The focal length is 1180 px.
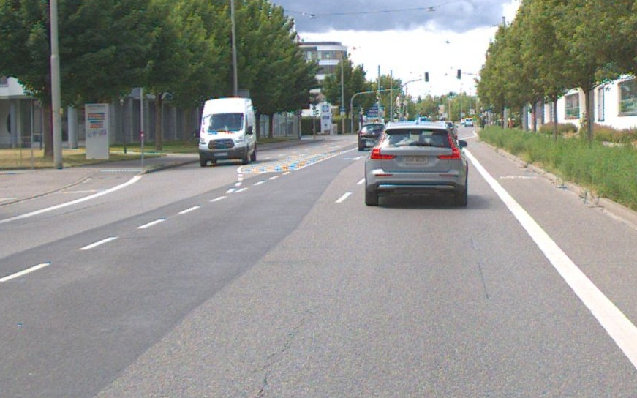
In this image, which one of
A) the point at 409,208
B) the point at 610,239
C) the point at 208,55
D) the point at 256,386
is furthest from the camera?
the point at 208,55

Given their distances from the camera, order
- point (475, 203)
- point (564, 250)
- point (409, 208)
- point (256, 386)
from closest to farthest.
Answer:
1. point (256, 386)
2. point (564, 250)
3. point (409, 208)
4. point (475, 203)

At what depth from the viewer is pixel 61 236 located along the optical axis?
18.0 metres

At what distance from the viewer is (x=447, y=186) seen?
20.0m

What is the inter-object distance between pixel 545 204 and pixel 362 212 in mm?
3998

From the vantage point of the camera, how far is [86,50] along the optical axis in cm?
4870

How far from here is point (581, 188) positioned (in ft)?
81.4

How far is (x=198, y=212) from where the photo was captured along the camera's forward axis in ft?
70.6

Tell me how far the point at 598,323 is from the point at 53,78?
42.0 metres

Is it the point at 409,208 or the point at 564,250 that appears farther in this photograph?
the point at 409,208

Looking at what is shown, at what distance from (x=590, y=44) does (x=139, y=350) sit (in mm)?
19839

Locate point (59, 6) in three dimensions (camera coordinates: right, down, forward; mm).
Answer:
(-10094, -7210, 47535)

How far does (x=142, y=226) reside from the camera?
62.5 feet

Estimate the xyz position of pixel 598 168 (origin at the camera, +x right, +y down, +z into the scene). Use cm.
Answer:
(578, -58, 2400)

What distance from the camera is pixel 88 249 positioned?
1563 cm

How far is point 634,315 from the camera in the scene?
9.20 meters

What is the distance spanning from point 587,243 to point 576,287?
166 inches

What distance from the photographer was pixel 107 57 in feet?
156

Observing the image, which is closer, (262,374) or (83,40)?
(262,374)

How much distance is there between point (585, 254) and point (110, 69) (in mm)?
38295

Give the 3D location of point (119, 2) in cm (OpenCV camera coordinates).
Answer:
(-837, -794, 5101)

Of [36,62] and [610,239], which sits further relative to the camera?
[36,62]

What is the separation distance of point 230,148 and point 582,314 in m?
41.1
